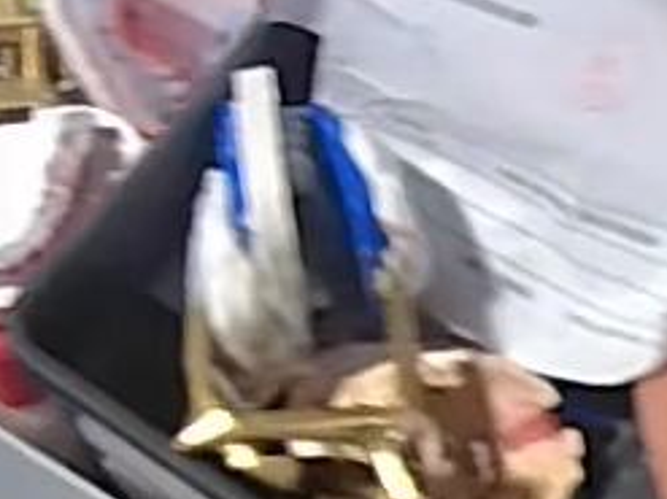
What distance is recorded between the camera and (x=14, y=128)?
441mm

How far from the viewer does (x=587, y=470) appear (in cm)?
39.2

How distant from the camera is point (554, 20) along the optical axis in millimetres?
389

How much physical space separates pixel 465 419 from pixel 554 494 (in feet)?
0.10

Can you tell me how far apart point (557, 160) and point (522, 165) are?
0.033 ft

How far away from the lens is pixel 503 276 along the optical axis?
41.3 cm

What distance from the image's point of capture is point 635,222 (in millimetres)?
401

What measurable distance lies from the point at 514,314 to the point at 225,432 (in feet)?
0.32

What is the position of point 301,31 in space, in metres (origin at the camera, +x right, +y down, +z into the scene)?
(-0.009, -0.058, 0.410)

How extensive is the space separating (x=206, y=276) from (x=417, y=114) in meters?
0.08

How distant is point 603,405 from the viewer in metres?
0.40

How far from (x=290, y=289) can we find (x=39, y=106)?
120mm

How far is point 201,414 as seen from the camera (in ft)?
1.16

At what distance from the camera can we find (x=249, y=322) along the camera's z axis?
0.37 metres

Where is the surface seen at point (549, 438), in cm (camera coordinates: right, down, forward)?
(5.5, 4.8, 40.0)

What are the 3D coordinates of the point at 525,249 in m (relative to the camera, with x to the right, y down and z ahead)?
(0.051, 0.000, 0.415)

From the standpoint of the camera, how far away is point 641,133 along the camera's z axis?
393 mm
